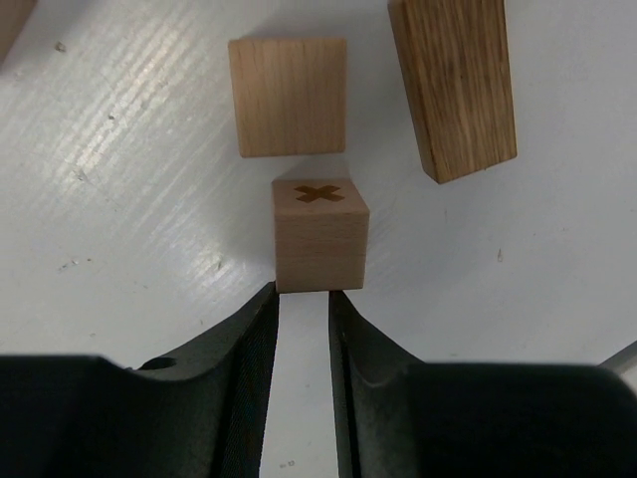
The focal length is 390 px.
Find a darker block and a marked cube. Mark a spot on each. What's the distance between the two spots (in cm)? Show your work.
Darker block: pixel (453, 85), depth ≈ 12.0 cm
Marked cube: pixel (320, 234), depth ≈ 12.3 cm
Gap across the image ≈ 6.2 cm
Depth gap = 12.3 − 12.0 = 0.3 cm
Total distance = √(gap across the image² + depth gap²) = √(6.2² + 0.3²) = 6.2 cm
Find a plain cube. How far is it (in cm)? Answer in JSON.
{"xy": [289, 98], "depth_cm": 10.2}
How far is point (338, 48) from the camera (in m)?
0.099
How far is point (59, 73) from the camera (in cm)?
11.8
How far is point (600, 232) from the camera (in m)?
0.171
